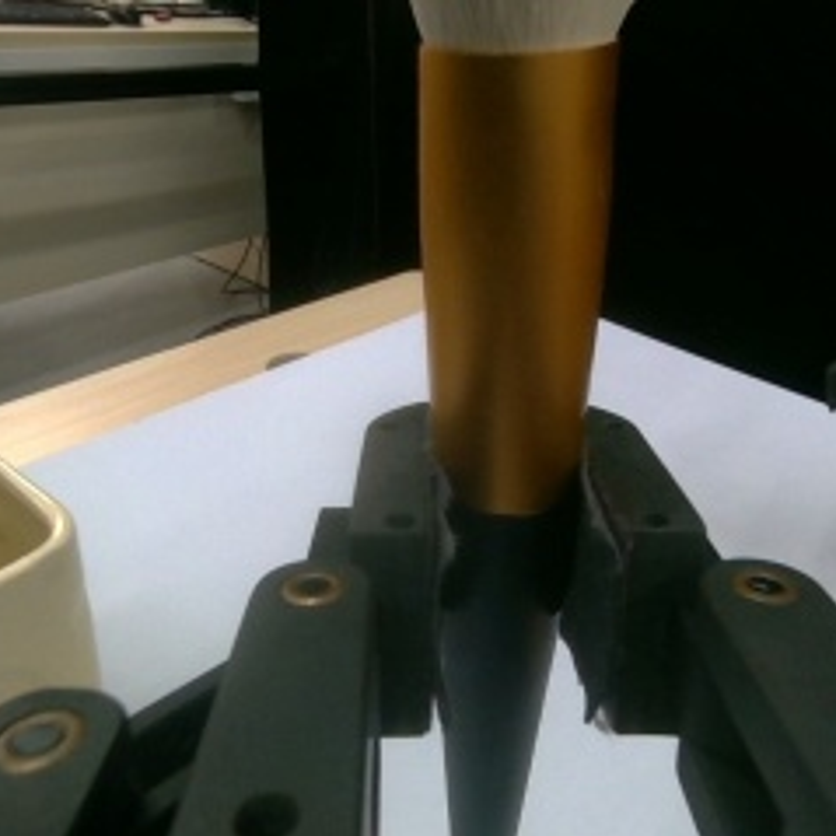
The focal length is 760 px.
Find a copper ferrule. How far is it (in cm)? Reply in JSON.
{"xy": [512, 110], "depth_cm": 6.8}
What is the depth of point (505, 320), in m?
0.076
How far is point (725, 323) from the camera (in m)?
1.092
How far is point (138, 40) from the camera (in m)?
1.347
